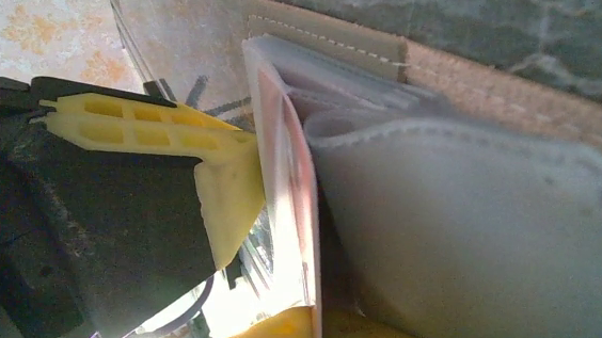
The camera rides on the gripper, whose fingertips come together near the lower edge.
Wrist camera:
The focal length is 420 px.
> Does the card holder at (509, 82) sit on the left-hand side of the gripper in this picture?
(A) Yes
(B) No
B
